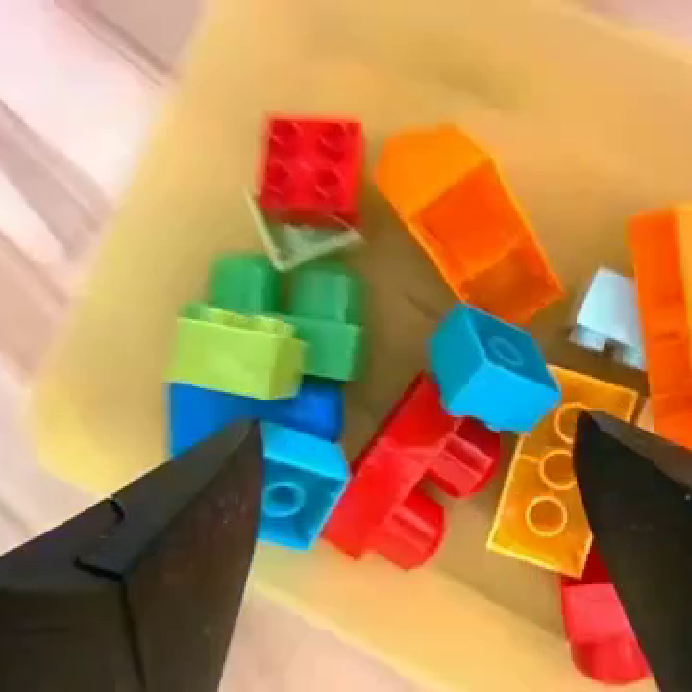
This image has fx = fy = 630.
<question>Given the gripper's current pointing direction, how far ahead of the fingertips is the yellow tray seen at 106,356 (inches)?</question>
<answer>5.7</answer>
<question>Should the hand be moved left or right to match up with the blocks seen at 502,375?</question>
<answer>right</answer>
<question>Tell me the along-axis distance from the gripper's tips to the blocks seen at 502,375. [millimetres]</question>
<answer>76</answer>
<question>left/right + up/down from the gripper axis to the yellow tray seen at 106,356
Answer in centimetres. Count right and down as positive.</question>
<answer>[-12.2, 4.0]</answer>
